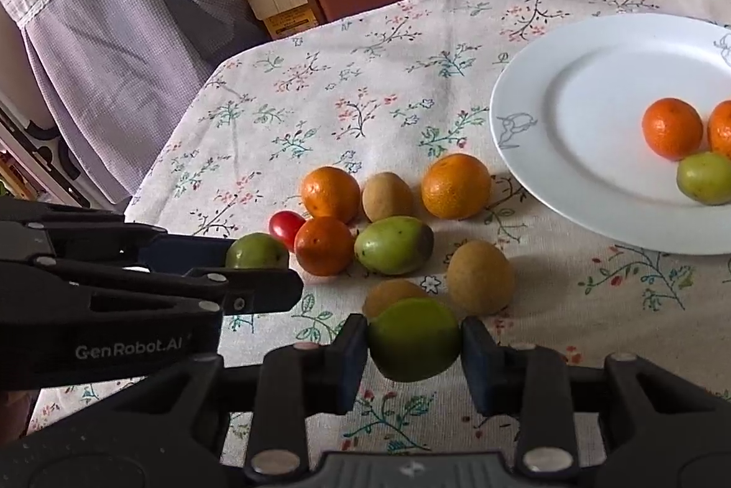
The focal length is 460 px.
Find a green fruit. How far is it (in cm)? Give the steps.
Location: (415, 338)
Edges: (404, 299), (424, 378)
Apparent size = sqrt((424 - 404)^2 + (378 - 299)^2) = 81 px
True size: about 2.5 cm
Distance = focal length * true size / apparent size = 460 * 2.5 / 81 = 14.2 cm
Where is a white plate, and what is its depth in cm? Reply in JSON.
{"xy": [567, 106], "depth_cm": 25.6}
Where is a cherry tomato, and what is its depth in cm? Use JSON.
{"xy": [284, 223], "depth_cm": 24.5}
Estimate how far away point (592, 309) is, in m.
0.18
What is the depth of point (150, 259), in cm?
18.2
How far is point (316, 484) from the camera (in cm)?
5.2
